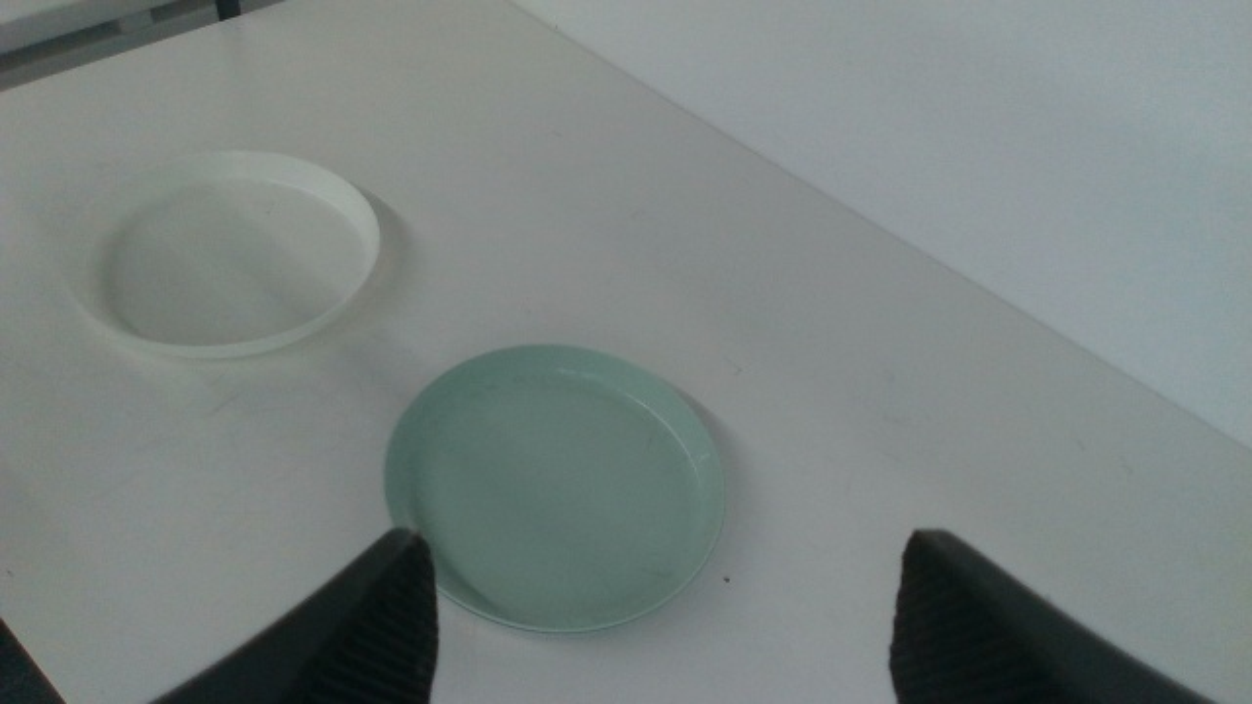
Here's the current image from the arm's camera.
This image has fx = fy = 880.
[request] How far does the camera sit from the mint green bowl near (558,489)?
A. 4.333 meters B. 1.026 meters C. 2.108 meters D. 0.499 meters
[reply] D
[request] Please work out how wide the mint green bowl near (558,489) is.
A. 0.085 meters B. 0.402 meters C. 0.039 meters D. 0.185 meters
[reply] D
